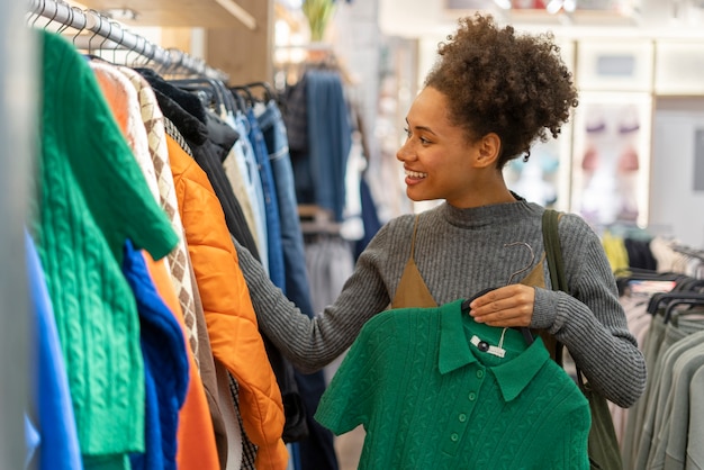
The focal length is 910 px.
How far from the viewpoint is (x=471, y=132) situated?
5.96ft

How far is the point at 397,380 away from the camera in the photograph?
1.75 m

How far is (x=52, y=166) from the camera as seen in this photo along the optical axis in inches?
40.5

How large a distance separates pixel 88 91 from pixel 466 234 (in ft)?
3.29

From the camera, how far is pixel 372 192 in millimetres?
5660

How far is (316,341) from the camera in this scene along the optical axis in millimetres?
1948

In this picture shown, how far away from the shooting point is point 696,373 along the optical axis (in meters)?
1.93

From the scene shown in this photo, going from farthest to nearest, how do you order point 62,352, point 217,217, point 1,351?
point 217,217
point 62,352
point 1,351

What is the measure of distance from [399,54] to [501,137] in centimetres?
595

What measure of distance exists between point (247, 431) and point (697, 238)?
6.39 m

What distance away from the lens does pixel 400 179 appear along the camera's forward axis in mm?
7738

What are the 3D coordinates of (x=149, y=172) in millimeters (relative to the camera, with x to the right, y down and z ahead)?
(-306, -94, 1364)

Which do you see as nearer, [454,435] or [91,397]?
[91,397]

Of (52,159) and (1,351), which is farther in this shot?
(52,159)

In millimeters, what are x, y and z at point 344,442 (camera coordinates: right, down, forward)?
(-39, 1118, 4883)

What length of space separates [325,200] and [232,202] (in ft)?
7.64

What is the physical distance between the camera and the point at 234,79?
346cm

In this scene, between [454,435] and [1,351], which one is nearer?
[1,351]

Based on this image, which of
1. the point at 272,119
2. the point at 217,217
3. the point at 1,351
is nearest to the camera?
the point at 1,351

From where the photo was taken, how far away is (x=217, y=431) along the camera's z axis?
1471mm

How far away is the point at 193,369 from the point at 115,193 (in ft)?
1.22

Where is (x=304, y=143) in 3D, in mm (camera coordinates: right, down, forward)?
(-228, -437, 4324)

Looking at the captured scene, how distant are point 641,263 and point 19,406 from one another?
4074 mm
